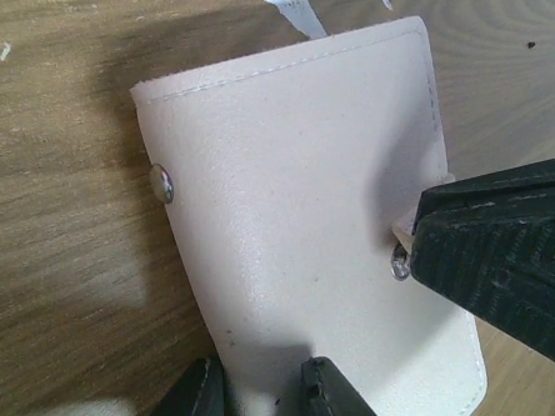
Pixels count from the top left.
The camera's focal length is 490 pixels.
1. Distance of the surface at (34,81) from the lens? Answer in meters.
0.075
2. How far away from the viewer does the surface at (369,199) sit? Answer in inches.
4.0
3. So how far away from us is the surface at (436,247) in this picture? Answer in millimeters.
94
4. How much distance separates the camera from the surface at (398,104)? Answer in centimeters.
10.7
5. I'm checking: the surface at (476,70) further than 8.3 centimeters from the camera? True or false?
true
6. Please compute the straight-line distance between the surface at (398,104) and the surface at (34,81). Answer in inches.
2.8
